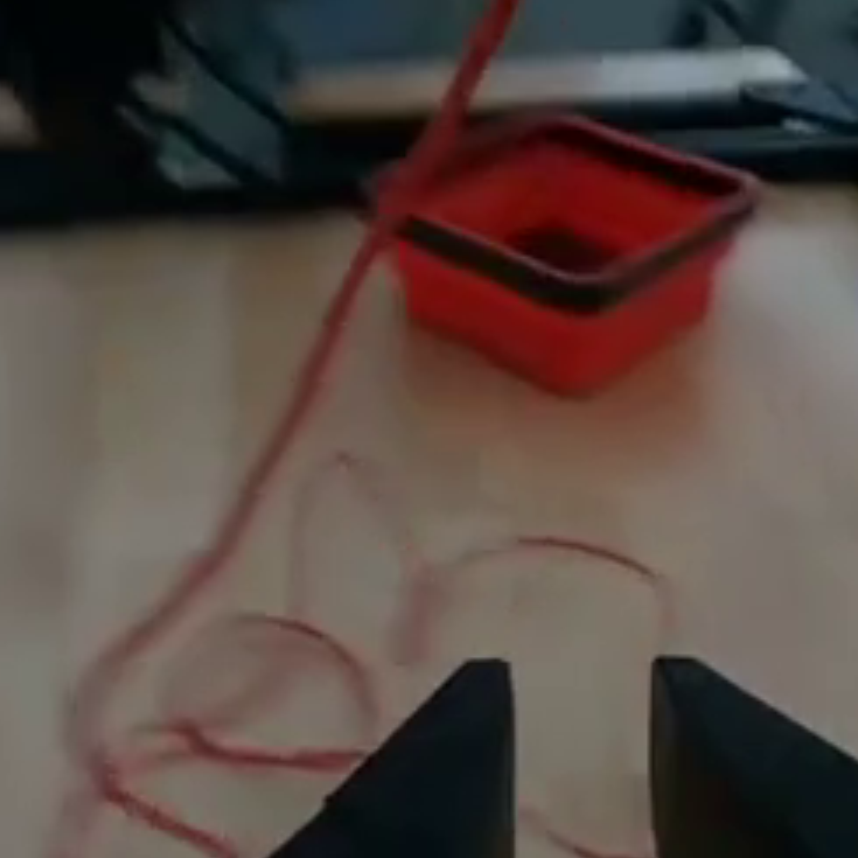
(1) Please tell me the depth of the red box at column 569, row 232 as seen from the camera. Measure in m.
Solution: about 0.487 metres
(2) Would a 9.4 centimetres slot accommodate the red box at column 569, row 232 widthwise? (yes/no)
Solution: no
